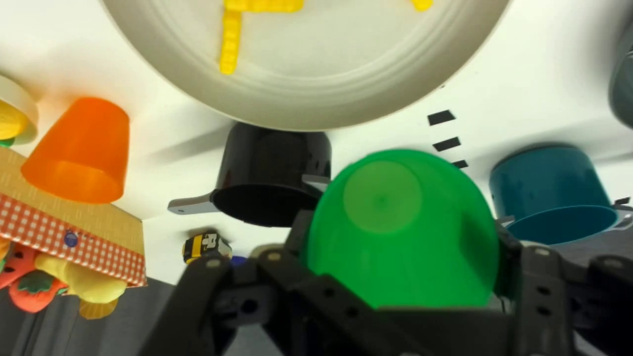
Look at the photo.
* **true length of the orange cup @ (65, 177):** 0.096 m
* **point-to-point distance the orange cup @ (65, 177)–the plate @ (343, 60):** 0.276 m
